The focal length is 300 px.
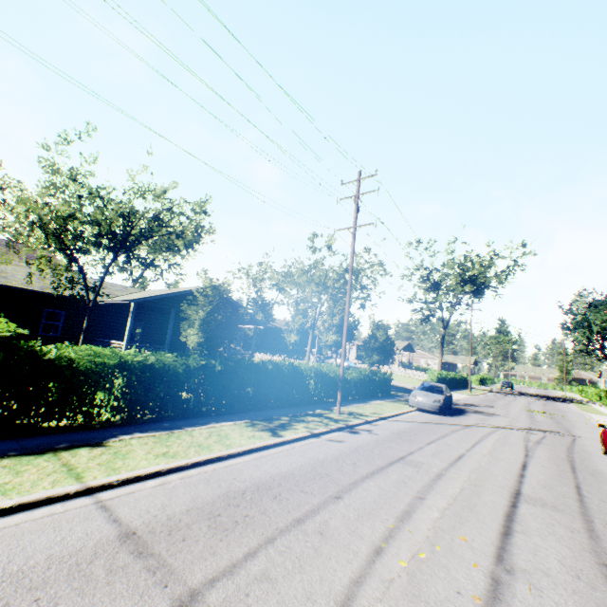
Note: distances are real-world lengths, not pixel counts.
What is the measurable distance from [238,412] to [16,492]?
753cm

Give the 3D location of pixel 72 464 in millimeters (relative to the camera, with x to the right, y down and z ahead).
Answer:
(-4313, 3002, 5668)

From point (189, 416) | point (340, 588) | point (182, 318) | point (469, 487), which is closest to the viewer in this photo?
point (340, 588)

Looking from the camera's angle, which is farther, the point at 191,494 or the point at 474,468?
the point at 474,468

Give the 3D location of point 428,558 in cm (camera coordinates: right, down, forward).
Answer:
(173, 353, 421)

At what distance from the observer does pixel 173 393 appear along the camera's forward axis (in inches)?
383

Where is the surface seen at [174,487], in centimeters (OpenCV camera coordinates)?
(-232, 331, 548)

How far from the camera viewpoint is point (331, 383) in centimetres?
1705

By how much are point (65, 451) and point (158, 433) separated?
215 cm

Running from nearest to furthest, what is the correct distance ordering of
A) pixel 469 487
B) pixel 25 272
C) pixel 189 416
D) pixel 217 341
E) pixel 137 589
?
1. pixel 137 589
2. pixel 469 487
3. pixel 189 416
4. pixel 217 341
5. pixel 25 272

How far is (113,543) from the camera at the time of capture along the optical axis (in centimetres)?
382

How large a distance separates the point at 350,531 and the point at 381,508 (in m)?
1.10

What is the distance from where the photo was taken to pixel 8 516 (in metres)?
4.14

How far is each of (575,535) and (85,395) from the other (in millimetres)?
10892

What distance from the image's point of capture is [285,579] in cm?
354

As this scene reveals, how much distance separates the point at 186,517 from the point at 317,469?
3329 mm

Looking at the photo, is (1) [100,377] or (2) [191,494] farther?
(1) [100,377]

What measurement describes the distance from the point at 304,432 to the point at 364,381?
438 inches

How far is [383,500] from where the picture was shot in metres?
5.83

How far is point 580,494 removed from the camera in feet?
24.0

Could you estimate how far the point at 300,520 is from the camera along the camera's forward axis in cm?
482

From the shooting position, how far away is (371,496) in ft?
19.5

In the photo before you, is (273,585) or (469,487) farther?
(469,487)
